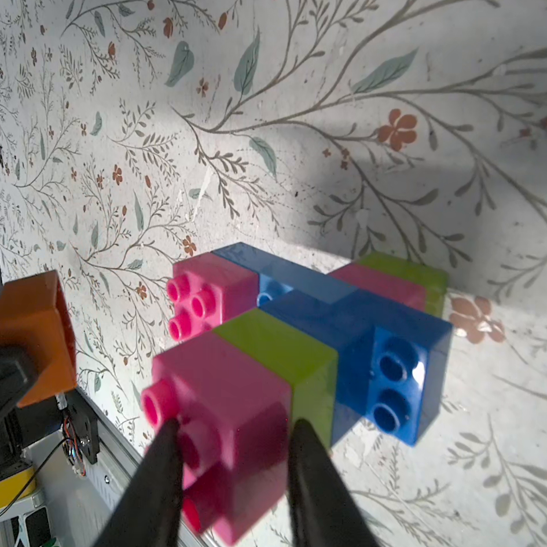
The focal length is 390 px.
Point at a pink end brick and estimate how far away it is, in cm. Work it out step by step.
Location: (209, 289)
Edges: (174, 304), (253, 272)
Size in the image = sqrt((253 - 174)**2 + (304 - 272)**2) = 85 px
Actual size ~ 3.4 cm
Depth = focal length * actual size / size in the image = 390 * 3.4 / 85 = 15.6 cm
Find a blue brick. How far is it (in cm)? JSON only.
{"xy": [283, 277], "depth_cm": 14.5}
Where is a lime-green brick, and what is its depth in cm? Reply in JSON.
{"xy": [302, 359], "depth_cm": 10.1}
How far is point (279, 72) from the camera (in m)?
0.198
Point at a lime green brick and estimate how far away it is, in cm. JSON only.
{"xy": [414, 272], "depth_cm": 15.5}
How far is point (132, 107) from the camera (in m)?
0.301
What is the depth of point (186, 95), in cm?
25.2
